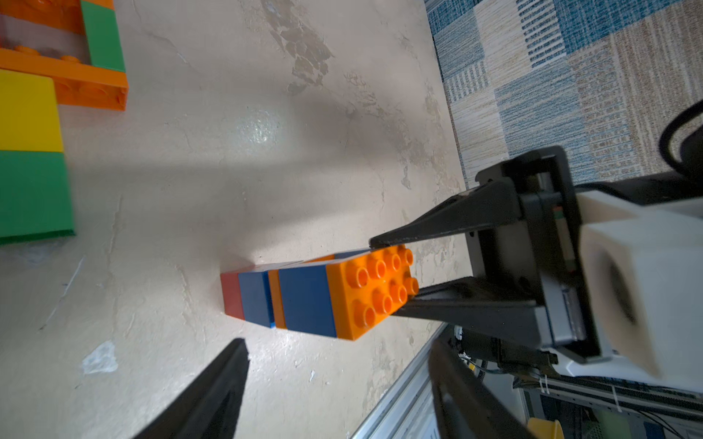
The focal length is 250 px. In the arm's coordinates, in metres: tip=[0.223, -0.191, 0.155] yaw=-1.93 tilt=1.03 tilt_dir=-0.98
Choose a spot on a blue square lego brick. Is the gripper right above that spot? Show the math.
Blue square lego brick: at (306, 300)
Spot straight below the gripper: (217, 324)
Gap right in the image: about 0.006 m
Gap up in the image: about 0.017 m
Image right, in the arm's axes = (cos(yaw), sin(yaw)) = (cos(-1.93), sin(-1.93)) = (-0.352, -0.936)
Image up, in the arm's axes = (-sin(yaw), cos(yaw)) = (0.936, -0.352)
Move = gap right * image right + gap up * image up = 0.006 * (-0.352, -0.936) + 0.017 * (0.936, -0.352) = (0.014, -0.012) m
Goal = tip + move = (0.223, -0.191) + (0.014, -0.012) = (0.237, -0.203) m
Distance to move = sqrt(0.014^2 + (-0.012)^2) = 0.018 m
Lined up (within 0.02 m)? 0.018 < 0.02, so yes
